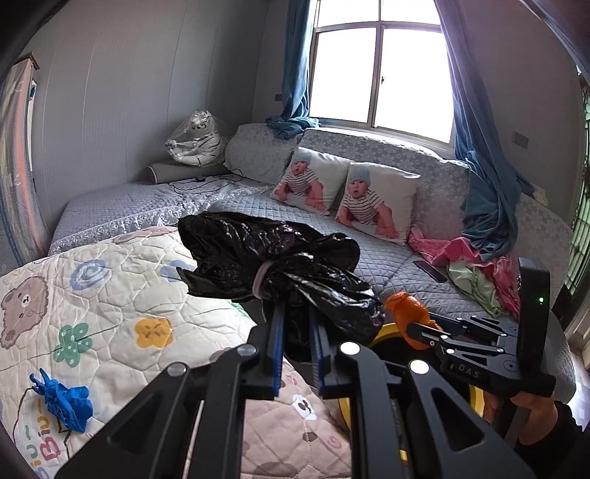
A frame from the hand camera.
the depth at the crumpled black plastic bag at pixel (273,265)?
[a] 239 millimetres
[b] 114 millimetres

b

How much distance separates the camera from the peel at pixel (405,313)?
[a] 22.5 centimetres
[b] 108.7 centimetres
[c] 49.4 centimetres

a

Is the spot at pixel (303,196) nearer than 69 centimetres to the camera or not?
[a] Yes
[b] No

b

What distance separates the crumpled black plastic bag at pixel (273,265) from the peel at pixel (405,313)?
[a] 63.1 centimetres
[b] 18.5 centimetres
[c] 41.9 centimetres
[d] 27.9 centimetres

b

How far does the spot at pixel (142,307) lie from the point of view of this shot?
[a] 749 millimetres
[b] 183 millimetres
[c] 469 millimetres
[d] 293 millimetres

d

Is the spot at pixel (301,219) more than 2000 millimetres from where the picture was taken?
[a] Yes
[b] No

b

